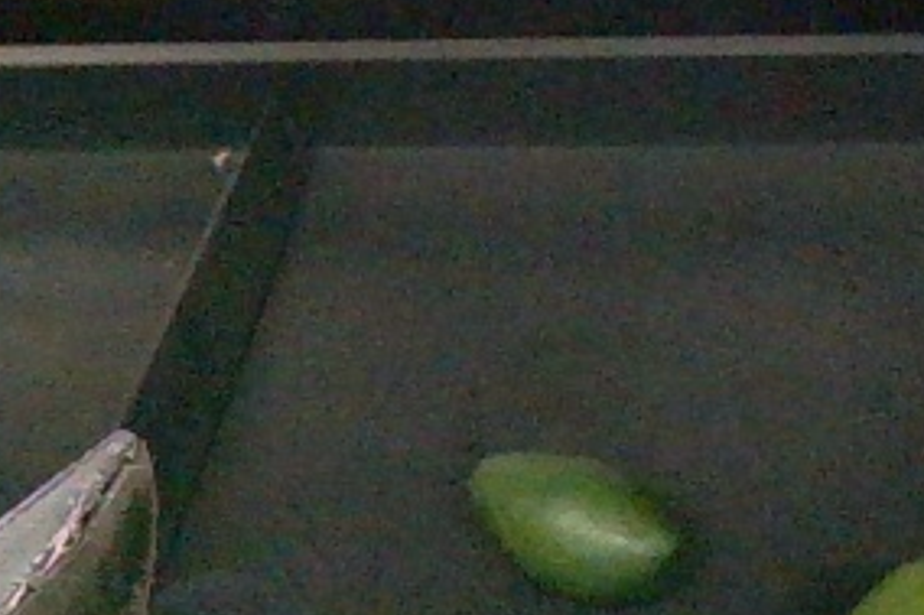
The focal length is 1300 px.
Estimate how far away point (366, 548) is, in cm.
60.7
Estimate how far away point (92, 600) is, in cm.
8.7
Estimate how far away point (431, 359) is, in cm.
71.8
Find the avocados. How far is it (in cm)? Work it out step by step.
Location: (577, 522)
Endpoints: (494, 456), (649, 589)
Apparent size = √((649 − 494)² + (589 − 456)²) = 204 px
True size ≈ 9.3 cm
Depth = focal length × true size / apparent size = 1300 × 9.3 / 204 = 59.3 cm
